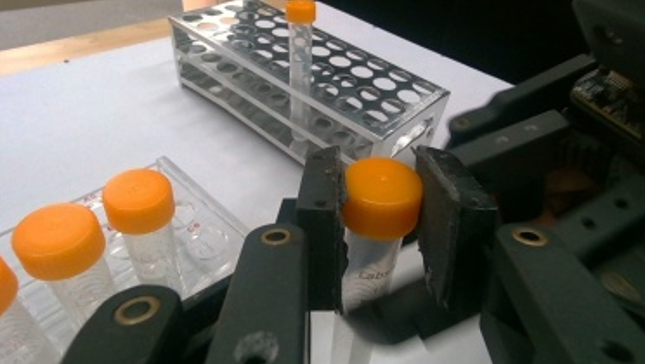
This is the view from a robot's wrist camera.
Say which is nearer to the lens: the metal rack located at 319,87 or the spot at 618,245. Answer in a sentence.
It looks like the spot at 618,245 is nearer.

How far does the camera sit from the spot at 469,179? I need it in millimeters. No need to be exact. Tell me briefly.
Roughly 86 mm from the viewpoint.

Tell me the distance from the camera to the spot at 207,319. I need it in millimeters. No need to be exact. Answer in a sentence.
That's 70 mm.

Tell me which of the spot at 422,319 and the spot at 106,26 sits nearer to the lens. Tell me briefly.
The spot at 422,319.

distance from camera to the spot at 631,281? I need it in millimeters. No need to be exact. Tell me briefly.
88 mm, roughly.

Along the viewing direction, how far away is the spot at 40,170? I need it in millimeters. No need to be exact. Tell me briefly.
Somewhere near 292 mm.

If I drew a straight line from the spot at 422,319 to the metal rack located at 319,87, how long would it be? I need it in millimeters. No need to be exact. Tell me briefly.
Roughly 214 mm.

